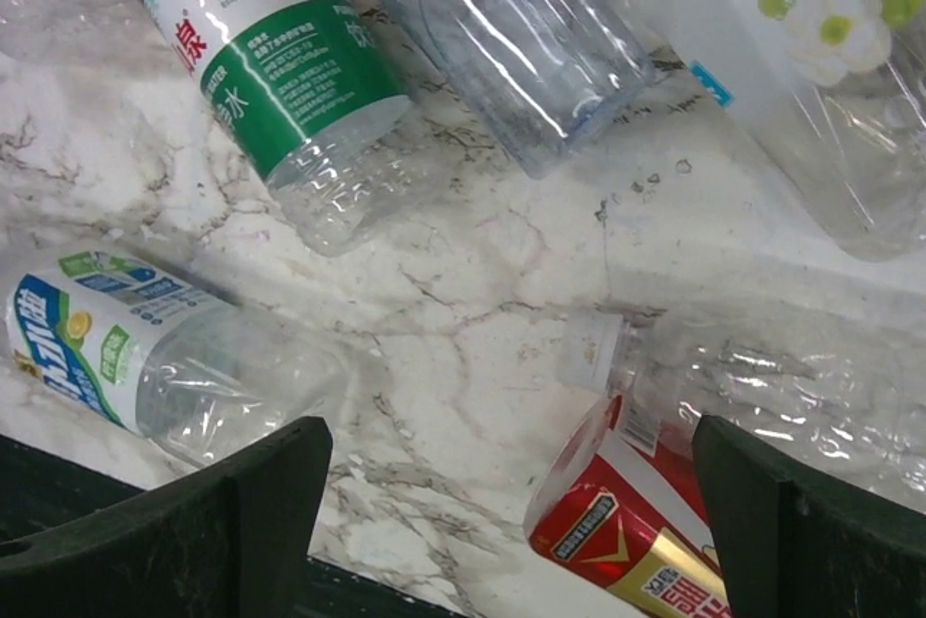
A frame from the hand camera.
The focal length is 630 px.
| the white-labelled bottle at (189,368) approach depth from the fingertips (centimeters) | 8.4 |
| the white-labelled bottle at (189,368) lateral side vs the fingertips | left |
